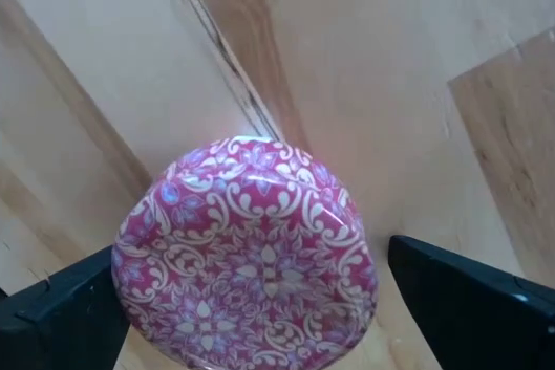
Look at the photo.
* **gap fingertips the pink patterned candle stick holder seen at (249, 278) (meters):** 0.034
